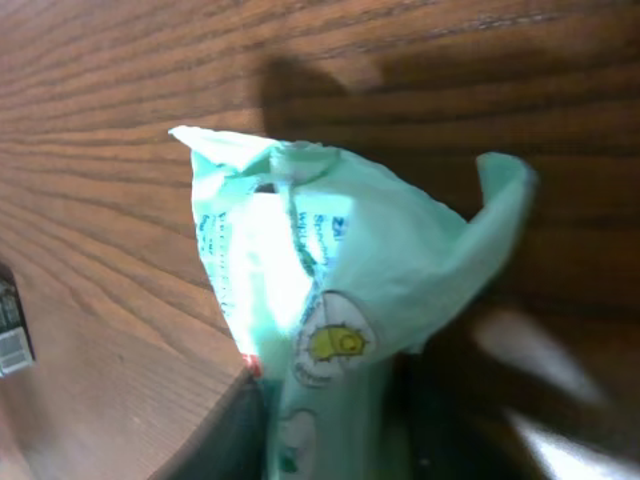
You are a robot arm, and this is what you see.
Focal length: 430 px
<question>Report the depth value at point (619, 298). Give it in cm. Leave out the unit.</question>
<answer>7</answer>
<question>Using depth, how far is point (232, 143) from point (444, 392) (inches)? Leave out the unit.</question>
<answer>3</answer>
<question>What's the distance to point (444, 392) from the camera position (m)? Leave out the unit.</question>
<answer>0.10</answer>
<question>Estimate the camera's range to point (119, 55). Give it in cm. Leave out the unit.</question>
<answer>15</answer>
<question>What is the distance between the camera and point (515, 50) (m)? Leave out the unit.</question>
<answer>0.07</answer>
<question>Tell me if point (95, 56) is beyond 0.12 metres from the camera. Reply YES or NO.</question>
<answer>YES</answer>
